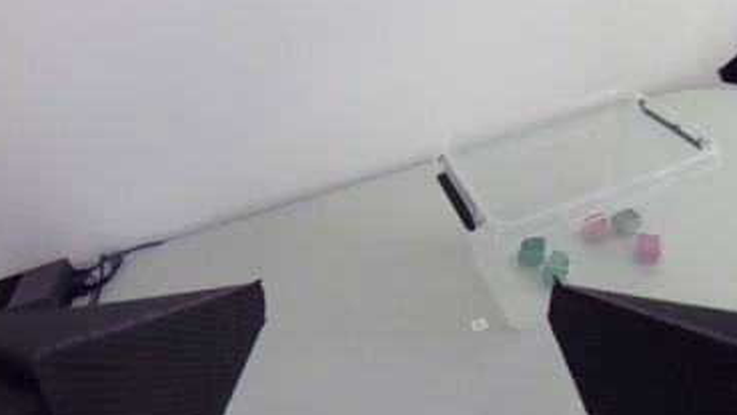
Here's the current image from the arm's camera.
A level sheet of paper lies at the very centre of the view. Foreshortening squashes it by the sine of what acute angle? 35°
